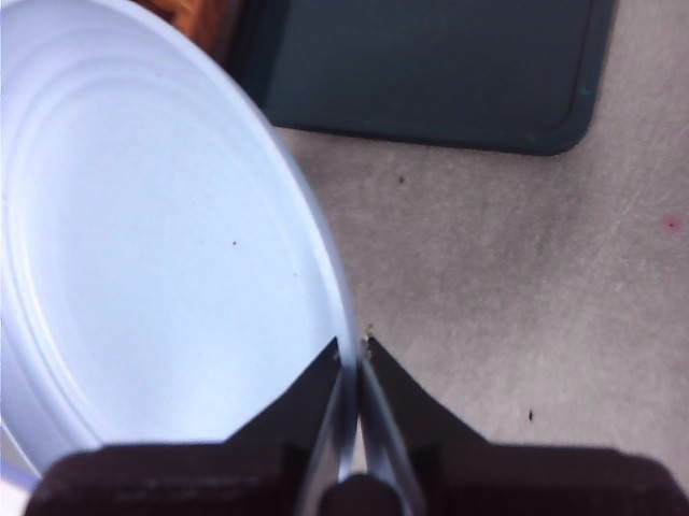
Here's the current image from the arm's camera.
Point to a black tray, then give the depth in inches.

[431, 70], 13.0 in

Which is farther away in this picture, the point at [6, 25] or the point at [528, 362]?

The point at [528, 362].

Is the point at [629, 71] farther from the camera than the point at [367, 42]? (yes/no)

No.

